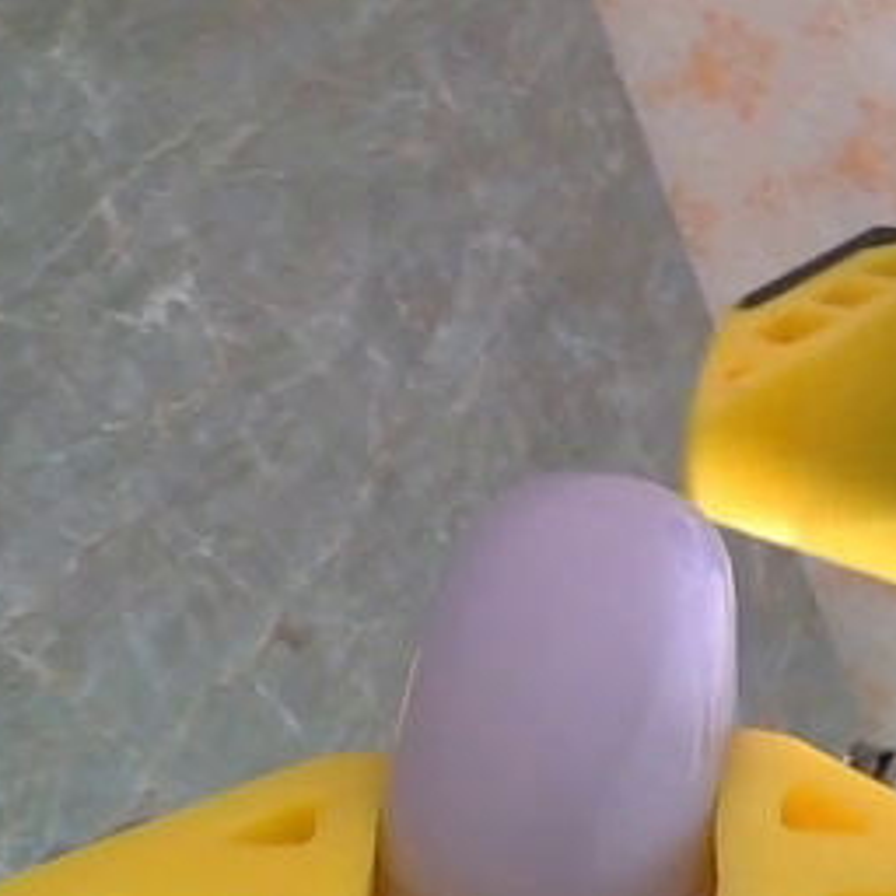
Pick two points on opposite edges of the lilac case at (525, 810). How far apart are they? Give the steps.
True span ≈ 1.8 cm
Endpoints: (383, 797), (710, 828)
Span in pixels = sqrt((710 - 383)^2 + (828 - 797)^2) = 328 px
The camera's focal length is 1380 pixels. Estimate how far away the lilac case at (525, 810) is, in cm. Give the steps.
Depth = focal length * true span / span in pixels = 1380 * 1.8 / 328 = 7.6 cm
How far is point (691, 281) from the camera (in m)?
0.692
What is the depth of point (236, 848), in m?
0.074
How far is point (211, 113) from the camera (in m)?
0.424
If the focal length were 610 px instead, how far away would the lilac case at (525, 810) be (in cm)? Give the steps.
Depth = focal length * true span / span in pixels = 610 * 1.8 / 328 = 3.3 cm
